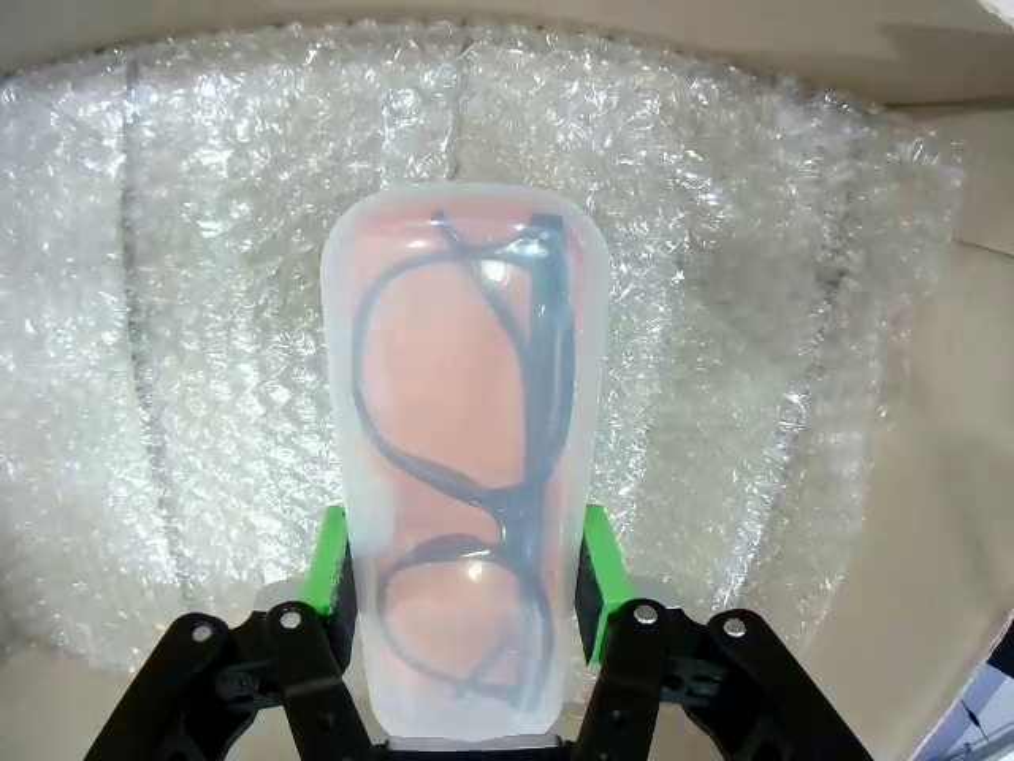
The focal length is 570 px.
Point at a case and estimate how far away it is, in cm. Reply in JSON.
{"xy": [463, 460], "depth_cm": 12.6}
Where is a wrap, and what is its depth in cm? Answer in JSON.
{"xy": [192, 317], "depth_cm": 14.7}
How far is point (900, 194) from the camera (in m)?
0.123
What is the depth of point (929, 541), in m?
0.122
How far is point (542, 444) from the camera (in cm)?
12.7
